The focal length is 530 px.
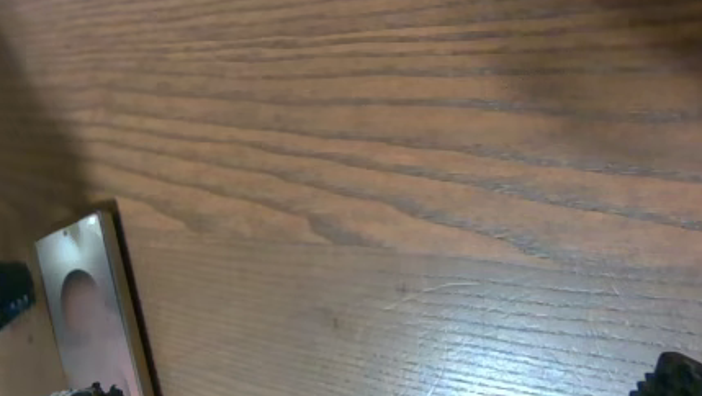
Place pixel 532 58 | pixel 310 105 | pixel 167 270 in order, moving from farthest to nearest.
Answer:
1. pixel 167 270
2. pixel 310 105
3. pixel 532 58

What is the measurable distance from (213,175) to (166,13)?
9.3 cm

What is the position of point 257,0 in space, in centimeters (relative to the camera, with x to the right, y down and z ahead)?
(-4.4, -9.4, 26.0)

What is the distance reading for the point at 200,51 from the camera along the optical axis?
27.9 cm

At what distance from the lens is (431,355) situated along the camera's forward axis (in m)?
0.22

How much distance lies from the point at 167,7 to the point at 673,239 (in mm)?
263

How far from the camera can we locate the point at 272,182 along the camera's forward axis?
25.7 cm

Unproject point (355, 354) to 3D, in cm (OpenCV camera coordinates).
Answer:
(0.2, 7.1, 23.7)

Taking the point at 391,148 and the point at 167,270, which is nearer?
the point at 391,148

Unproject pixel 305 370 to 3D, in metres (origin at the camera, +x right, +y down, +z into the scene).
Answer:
(-0.022, 0.083, 0.250)

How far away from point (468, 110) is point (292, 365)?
0.475 feet

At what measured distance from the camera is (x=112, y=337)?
0.31 meters

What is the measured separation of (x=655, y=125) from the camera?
0.582 feet

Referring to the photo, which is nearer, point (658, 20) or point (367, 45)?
point (658, 20)

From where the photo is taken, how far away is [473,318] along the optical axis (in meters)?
0.21

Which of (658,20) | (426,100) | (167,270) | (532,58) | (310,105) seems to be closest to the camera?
(658,20)

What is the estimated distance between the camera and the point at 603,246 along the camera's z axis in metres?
0.19

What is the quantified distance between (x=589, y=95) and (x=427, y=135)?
0.06m

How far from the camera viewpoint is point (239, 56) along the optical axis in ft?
0.87

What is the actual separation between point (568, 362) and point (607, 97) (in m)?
0.10

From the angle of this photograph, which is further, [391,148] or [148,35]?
[148,35]

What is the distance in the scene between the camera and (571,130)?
0.625 feet

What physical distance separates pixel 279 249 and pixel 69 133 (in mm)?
174
